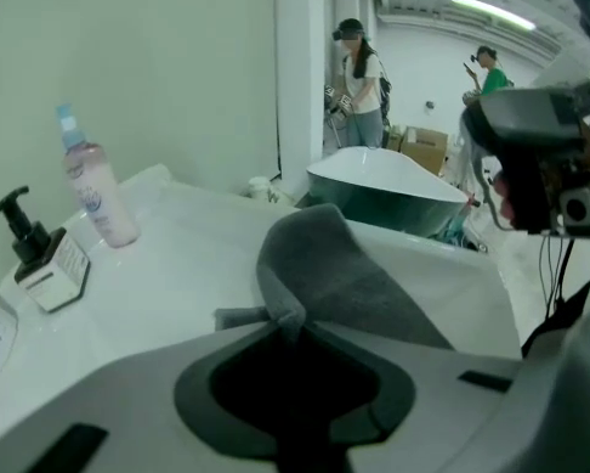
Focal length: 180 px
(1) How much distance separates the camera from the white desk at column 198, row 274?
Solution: I'd say 0.171m.
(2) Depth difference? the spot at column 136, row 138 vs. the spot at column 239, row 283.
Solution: The spot at column 136, row 138 is 0.186m farther back.
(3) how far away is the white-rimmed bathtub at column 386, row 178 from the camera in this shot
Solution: I'd say 1.236m.
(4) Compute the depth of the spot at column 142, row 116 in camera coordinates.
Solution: Around 0.335m.
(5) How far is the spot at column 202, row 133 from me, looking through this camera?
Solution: Somewhere near 0.525m.
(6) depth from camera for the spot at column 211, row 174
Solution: Around 0.628m.
